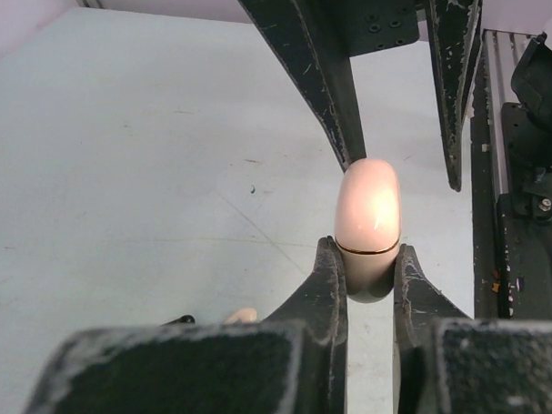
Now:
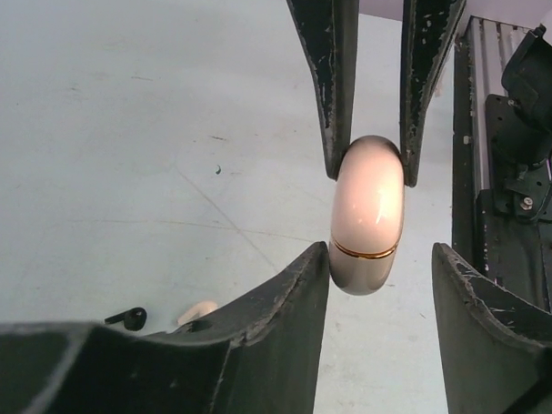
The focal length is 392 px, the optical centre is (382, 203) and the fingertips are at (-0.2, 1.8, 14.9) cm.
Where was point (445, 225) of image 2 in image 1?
[466, 229]
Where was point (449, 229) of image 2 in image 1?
[470, 233]
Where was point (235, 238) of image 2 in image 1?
[270, 251]
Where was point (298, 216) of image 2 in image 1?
[326, 227]
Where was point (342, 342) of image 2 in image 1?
[371, 342]
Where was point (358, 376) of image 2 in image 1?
[387, 373]
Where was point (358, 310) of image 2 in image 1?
[386, 312]
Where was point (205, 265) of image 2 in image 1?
[245, 275]
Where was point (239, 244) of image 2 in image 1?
[274, 255]
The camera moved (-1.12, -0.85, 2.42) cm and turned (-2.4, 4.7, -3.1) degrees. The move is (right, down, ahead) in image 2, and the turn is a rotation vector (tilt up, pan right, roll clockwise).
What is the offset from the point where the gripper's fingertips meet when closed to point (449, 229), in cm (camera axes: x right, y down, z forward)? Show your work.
Match in image 1: (470, 233)
Lens distortion: small
Without the rotation = (470, 233) rotated by (2.4, -4.7, 3.1) degrees = (435, 220)
Shift in x = 435 - 449 = -14 px
Pixels from centre = 435 - 382 = 53 px
Depth = (focal length * move right - pixels from centre * move ahead) / shift = (392 * (-1.12) - 53 * 2.42) / (-14) = (-439.04 - 128.26) / (-14) = -567.3 / (-14) = 40.5 cm
Right of the camera = (x - centre x) * depth / focal length = (449 - 382) * 40.5 / 392 = 6.9 cm
Down from the camera = (y - centre y) * depth / focal length = (229 - 203) * 40.5 / 392 = 2.7 cm
Offset = (right, down, depth) - fingertips = (6.9, 2.7, 40.5) - (-0.2, 1.8, 14.9) = (7.1, 0.9, 25.6) cm
Between the fingers? no
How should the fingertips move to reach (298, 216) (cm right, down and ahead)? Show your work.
Match in image 1: (326, 227)
Lens distortion: small
Without the rotation = (326, 227) rotated by (2.4, -4.7, 3.1) degrees = (292, 207)
Shift in y = 207 - 216 = -9 px, too small to triangulate
Depth ~ 39.1 cm
Right of the camera = (x - centre x) * depth / focal length = (298 - 382) * 39.1 / 392 = -8.4 cm
Down from the camera = (y - centre y) * depth / focal length = (216 - 203) * 39.1 / 392 = 1.3 cm
Offset = (right, down, depth) - fingertips = (-8.4, 1.3, 39.1) - (-0.2, 1.8, 14.9) = (-8.2, -0.5, 24.2) cm
Between the fingers? no
